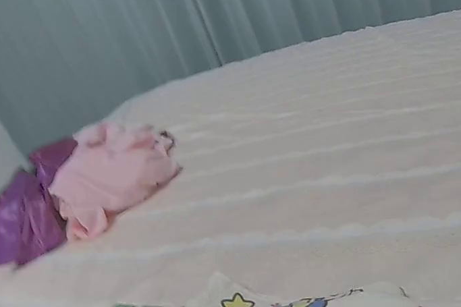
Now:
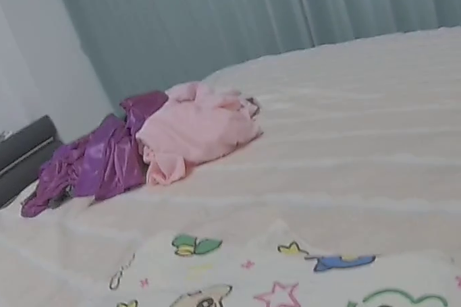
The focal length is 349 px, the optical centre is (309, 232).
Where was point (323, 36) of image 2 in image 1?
[229, 53]
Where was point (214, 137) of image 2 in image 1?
[132, 182]
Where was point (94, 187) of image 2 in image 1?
[14, 252]
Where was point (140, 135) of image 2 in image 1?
[53, 189]
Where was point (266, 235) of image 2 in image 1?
[207, 291]
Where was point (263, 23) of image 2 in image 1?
[167, 48]
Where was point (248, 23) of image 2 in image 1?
[151, 49]
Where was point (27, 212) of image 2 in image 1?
out of view
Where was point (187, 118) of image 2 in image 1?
[101, 164]
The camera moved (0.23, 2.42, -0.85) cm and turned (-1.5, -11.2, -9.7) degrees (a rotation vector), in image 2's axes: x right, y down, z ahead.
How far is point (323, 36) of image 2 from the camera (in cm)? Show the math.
Match in image 1: (229, 53)
Lens distortion: too large to triangulate
Estimated depth ≈ 146.9 cm
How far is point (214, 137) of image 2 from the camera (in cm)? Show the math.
Match in image 1: (132, 182)
Lens distortion: too large to triangulate
Estimated depth ≈ 48.2 cm
